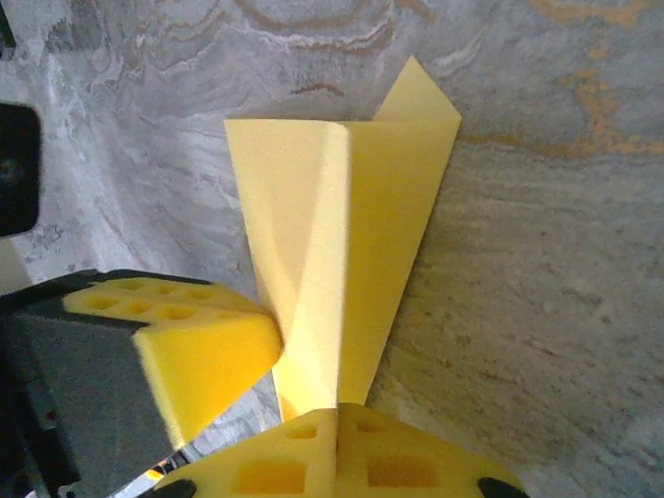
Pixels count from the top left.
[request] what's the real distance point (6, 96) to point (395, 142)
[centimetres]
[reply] 73.3
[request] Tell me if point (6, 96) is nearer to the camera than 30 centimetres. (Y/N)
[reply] N
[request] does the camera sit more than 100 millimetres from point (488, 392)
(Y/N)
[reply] N
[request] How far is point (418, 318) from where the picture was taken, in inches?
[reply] 3.7
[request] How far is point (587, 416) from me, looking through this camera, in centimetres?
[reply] 6.9
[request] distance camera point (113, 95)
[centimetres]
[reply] 21.9
